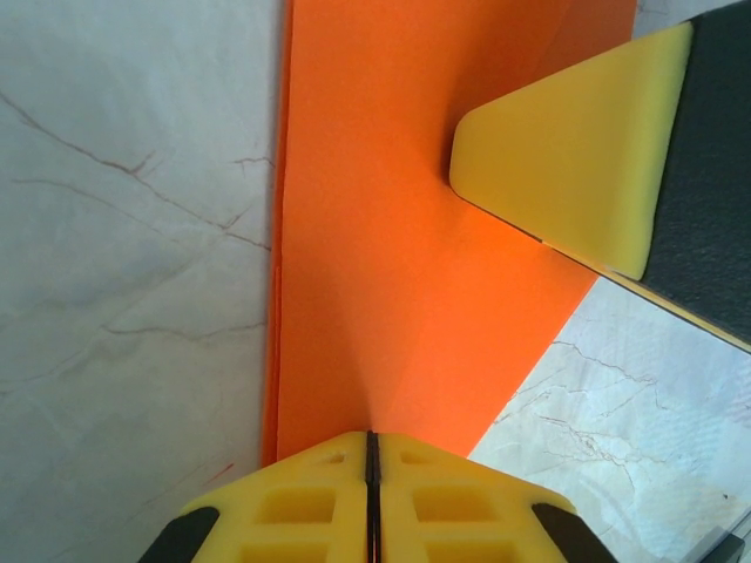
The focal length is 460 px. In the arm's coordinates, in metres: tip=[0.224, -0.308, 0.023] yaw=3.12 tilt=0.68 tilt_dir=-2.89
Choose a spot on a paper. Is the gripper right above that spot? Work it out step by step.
Paper: at (387, 235)
Where the gripper would land: (355, 443)
Error right in the picture ≈ 0.007 m
Error up in the picture ≈ 0.044 m
Picture right, in the arm's axes = (cos(yaw), sin(yaw)) = (cos(3.12), sin(3.12)) = (-1.000, 0.022)
Picture up, in the arm's axes = (-sin(yaw), cos(yaw)) = (-0.022, -1.000)
Move = error right × picture right + error up × picture up = 0.007 × (-1.000, 0.022) + 0.044 × (-0.022, -1.000) = (-0.008, -0.044) m
Goal = tip + move = (0.224, -0.308) + (-0.008, -0.044) = (0.216, -0.352) m
Length of the move = √((-0.008)² + (-0.044)²) = 0.045 m
Lined up (within 0.02 m)? 0.045 ≥ 0.02, so no
